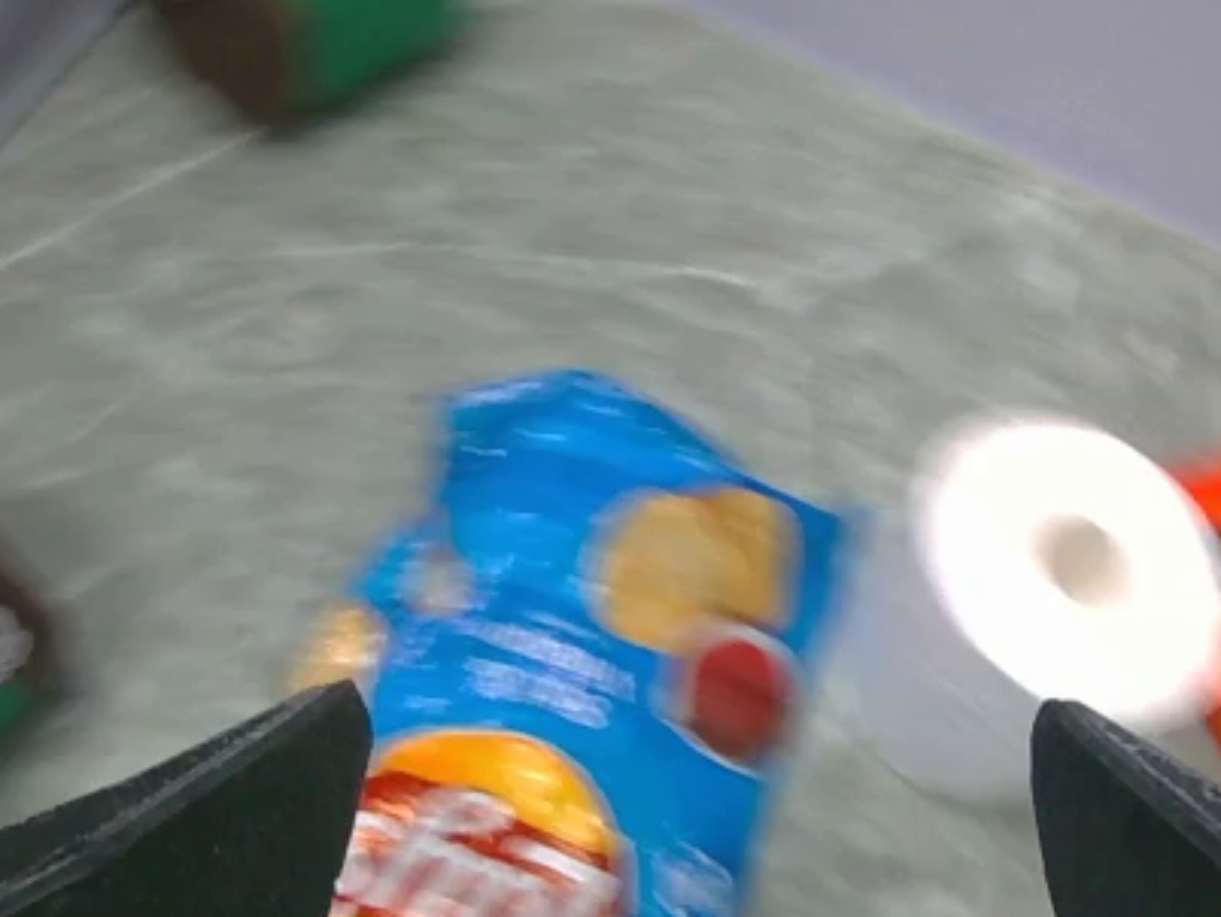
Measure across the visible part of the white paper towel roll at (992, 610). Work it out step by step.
Actual span ≈ 13.9 cm
Endpoints: (847, 676), (1202, 517)
Span in pixels = √((1202 − 847)² + (676 − 517)²) = 389 px
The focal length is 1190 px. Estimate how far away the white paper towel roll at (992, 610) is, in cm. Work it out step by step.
Depth = focal length × actual span / span in pixels = 1190 × 13.9 / 389 = 42.5 cm
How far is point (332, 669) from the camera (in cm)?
39.1
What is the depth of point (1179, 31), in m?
0.554
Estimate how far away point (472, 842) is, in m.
0.371
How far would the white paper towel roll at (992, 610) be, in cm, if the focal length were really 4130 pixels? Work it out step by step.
Depth = focal length × actual span / span in pixels = 4130 × 13.9 / 389 = 147.6 cm
